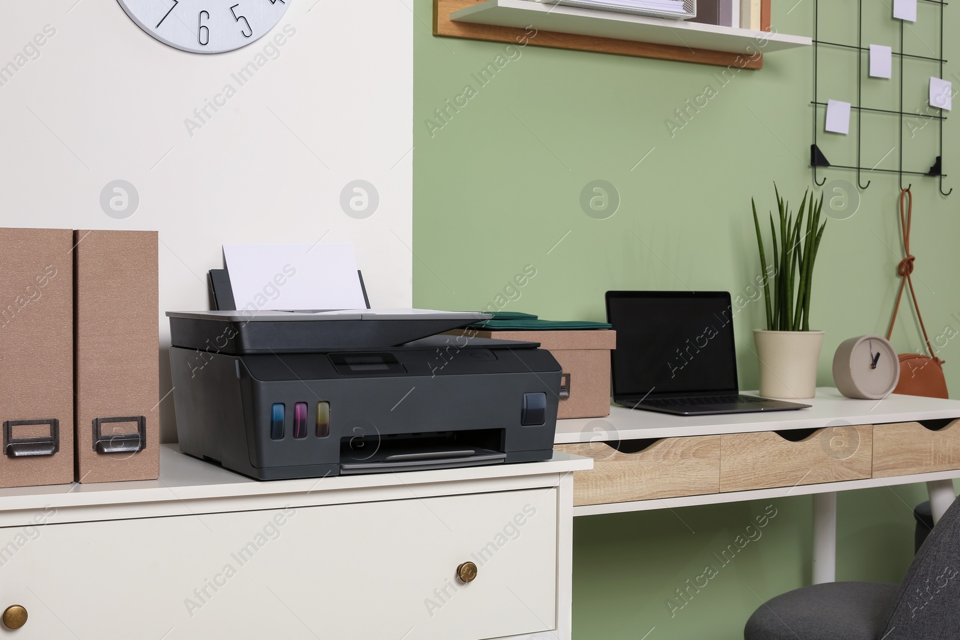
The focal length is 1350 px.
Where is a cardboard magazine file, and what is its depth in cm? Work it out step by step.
Location: (116, 355)
Endpoints: (114, 232), (118, 480)
Size in the image = √((118 - 114)² + (480 - 232)²) = 248 px
Real size ≈ 26.9 cm
Distance = focal length · real size / size in the image = 1350 · 26.9 / 248 = 146.4 cm
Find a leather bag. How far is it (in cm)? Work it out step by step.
Location: (916, 363)
Endpoints: (900, 192), (926, 395)
Size in the image = √((926 - 900)² + (395 - 192)²) = 205 px
Real size ≈ 36.8 cm
Distance = focal length · real size / size in the image = 1350 · 36.8 / 205 = 242.3 cm
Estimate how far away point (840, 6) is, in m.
2.450
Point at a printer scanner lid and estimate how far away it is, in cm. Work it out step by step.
Location: (310, 329)
Endpoints: (172, 335), (489, 318)
Size in the image = √((489 - 172)² + (335 - 318)²) = 317 px
Real size ≈ 35.8 cm
Distance = focal length · real size / size in the image = 1350 · 35.8 / 317 = 152.5 cm
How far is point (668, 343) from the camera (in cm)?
219.1
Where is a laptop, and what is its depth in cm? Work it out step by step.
Location: (678, 354)
Endpoints: (607, 306), (804, 408)
Size in the image = √((804 - 607)² + (408 - 306)²) = 222 px
Real size ≈ 36.1 cm
Distance = focal length · real size / size in the image = 1350 · 36.1 / 222 = 219.5 cm
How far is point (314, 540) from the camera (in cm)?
150.1
